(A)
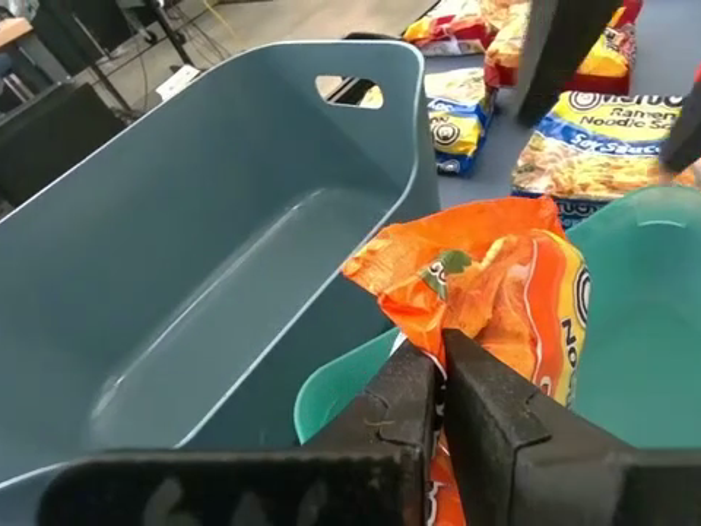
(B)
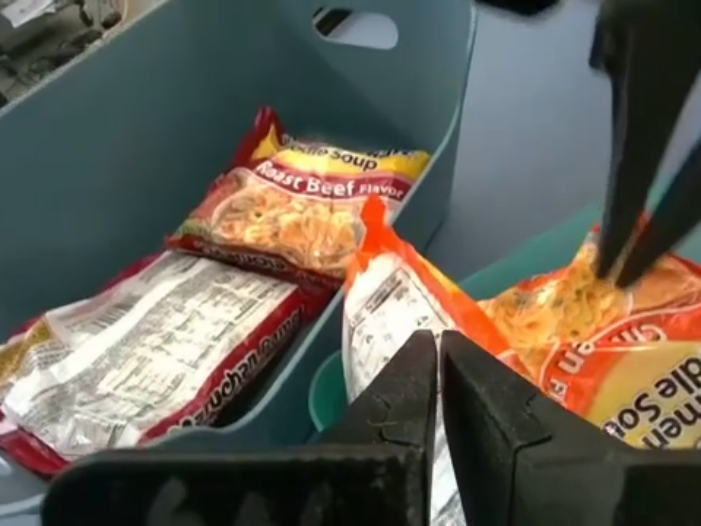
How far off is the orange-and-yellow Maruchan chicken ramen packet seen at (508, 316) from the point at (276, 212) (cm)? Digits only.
14.0

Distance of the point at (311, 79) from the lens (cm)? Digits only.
32.2

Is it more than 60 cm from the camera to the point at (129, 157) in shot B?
nope

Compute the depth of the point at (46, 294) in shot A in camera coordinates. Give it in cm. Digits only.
29.7

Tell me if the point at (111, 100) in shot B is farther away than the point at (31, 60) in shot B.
nope

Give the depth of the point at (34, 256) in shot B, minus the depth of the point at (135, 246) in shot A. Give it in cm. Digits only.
-5.9

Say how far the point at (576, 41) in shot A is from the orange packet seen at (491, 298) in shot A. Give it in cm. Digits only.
10.9

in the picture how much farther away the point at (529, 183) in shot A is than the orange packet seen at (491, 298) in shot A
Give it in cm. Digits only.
16.9

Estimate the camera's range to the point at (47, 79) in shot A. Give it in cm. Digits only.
253.5

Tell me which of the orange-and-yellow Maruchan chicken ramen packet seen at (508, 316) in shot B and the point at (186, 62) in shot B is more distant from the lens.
point at (186, 62) in shot B

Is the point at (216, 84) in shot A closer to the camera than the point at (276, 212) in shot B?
nope

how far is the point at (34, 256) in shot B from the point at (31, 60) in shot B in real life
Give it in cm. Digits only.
299.4

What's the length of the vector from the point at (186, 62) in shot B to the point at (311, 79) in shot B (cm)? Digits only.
7.8

